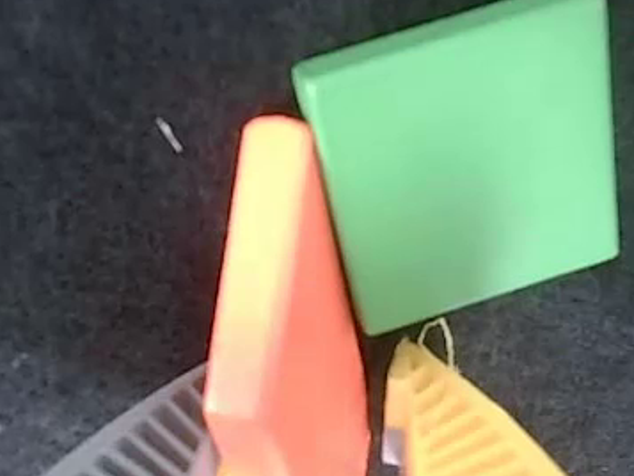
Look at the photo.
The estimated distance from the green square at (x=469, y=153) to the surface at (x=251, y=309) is 1.5 inches.
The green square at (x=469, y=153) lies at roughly 4.3 inches from the camera.
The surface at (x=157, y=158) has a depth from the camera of 4.4 inches.
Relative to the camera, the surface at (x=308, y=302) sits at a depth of 4.3 inches.
